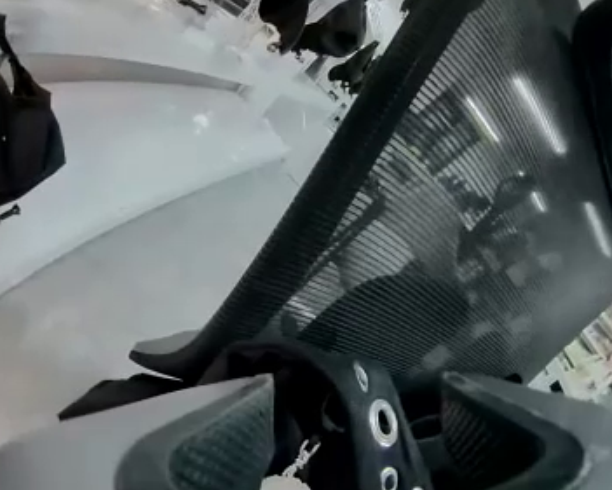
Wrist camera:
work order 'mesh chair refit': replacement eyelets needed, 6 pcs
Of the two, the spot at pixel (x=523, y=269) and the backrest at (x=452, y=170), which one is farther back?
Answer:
spot at pixel (x=523, y=269)
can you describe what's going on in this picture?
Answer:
a gripper's two jaws are at the bottom of the view, with a black strip with metal-ringed holes between them. behind it is a big dark mesh panel that looks like the back of a chair, partly see-through. there's a pale, smooth surface on the left and some dark items hanging near the top and left edges.
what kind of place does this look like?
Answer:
a brightly lit indoor space
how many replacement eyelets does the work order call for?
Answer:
6 pcs
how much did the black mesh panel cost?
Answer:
can't tell that from the photo
